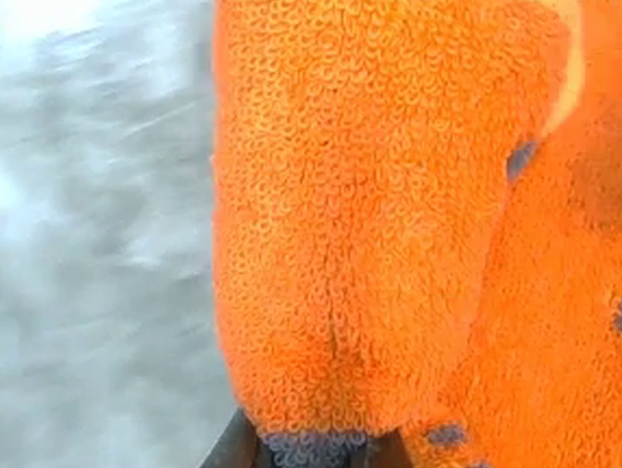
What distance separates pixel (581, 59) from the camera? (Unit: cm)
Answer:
13.9 centimetres
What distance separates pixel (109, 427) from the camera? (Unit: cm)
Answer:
15.7 centimetres
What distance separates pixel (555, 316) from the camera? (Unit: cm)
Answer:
14.8 centimetres
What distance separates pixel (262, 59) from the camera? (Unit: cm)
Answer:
10.9 centimetres
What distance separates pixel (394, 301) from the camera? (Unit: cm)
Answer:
11.4 centimetres
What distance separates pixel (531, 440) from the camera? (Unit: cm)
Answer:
15.0 centimetres
